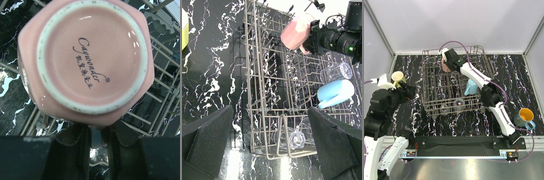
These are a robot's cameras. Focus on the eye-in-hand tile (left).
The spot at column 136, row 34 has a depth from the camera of 8.5 centimetres.
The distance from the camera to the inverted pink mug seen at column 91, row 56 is 8.7 centimetres.
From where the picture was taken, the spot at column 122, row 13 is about 8.2 centimetres away.
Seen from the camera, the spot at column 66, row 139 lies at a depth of 7.7 centimetres.
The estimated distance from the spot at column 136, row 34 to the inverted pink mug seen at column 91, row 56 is 3.0 centimetres.
